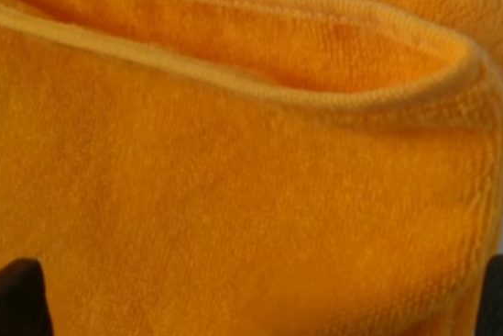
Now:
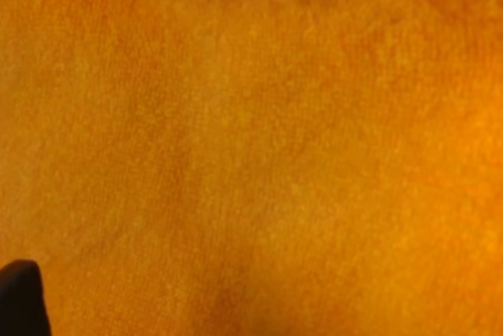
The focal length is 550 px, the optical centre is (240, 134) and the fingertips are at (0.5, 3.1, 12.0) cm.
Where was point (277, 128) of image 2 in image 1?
[192, 170]
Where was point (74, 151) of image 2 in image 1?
[1, 181]
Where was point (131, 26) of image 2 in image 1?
[64, 77]
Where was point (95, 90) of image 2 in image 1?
[26, 128]
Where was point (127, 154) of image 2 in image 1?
[52, 185]
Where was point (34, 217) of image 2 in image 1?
out of view
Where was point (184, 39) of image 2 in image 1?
[113, 92]
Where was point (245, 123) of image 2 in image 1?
[164, 165]
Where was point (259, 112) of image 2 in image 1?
[177, 157]
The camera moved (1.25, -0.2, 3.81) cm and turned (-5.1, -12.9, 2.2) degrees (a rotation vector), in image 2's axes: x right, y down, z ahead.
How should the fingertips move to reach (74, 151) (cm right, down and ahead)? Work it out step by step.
Same point in image 1: (1, 181)
Lens distortion: small
With the camera's turn undone = (1, 181) rotated by (5.1, 12.9, -2.2) degrees = (139, 136)
Shift in x = 139 - 74 = 65 px
Pixels from centre = 139 - 240 = -101 px
Depth = (focal length * move right - pixels from centre * move ahead) / shift = (550 * 1.25 - (-101) * 3.81) / 65 = (687.5 - (-384.81)) / 65 = 1072.31 / 65 = 16.5 cm
Right of the camera = (x - centre x) * depth / focal length = (74 - 240) * 16.5 / 550 = -5.0 cm
Down from the camera = (y - centre y) * depth / focal length = (151 - 134) * 16.5 / 550 = 0.5 cm
Offset = (right, down, depth) - fingertips = (-5.0, 0.5, 16.5) - (0.5, 3.1, 12.0) = (-5.5, -2.6, 4.5) cm
Between the fingers? no
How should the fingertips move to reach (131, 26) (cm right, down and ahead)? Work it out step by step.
Same point in image 1: (64, 77)
Lens distortion: small
With the camera's turn undone = (64, 77) rotated by (5.1, 12.9, -2.2) degrees = (189, 35)
Shift in x = 189 - 131 = 58 px
Pixels from centre = 189 - 240 = -51 px
Depth = (focal length * move right - pixels from centre * move ahead) / shift = (550 * 1.25 - (-51) * 3.81) / 58 = (687.5 - (-194.31)) / 58 = 881.81 / 58 = 15.2 cm
Right of the camera = (x - centre x) * depth / focal length = (131 - 240) * 15.2 / 550 = -3.0 cm
Down from the camera = (y - centre y) * depth / focal length = (26 - 134) * 15.2 / 550 = -3.0 cm
Offset = (right, down, depth) - fingertips = (-3.0, -3.0, 15.2) - (0.5, 3.1, 12.0) = (-3.5, -6.1, 3.2) cm
Between the fingers? no
